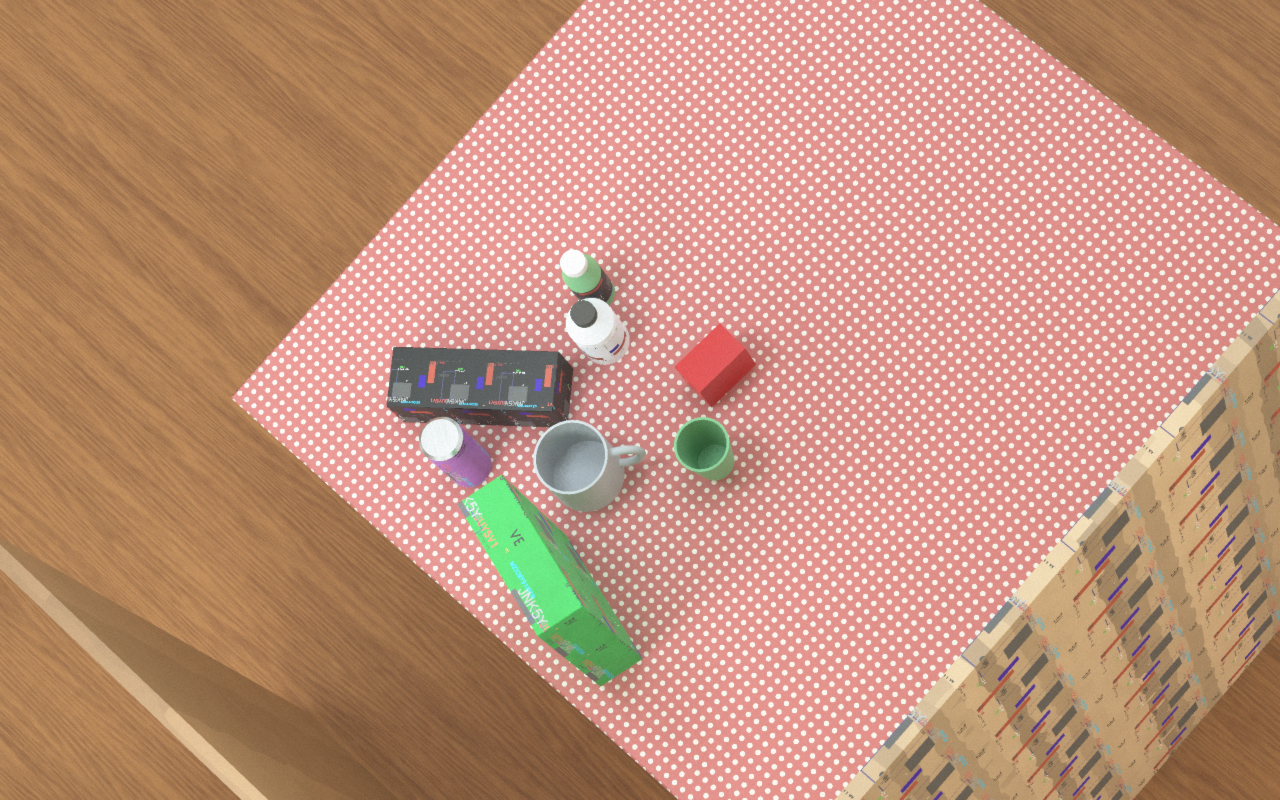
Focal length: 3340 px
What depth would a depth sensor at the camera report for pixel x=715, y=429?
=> Approximately 13ft.
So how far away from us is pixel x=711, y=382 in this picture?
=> Approximately 13ft.
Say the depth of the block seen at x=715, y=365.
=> Approximately 13ft.
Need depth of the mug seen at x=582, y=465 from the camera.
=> Approximately 13ft.
